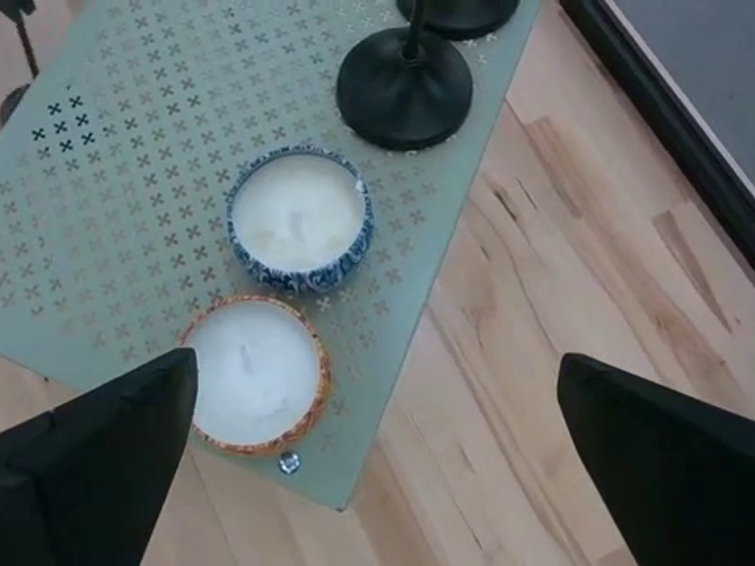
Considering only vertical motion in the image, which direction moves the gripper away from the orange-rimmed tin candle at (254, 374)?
up

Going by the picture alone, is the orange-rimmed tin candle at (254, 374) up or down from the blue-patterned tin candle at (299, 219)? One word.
down

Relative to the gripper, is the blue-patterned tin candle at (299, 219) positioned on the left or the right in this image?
left

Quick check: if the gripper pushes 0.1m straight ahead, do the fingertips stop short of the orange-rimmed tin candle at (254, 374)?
no

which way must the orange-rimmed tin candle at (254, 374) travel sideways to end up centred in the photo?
right

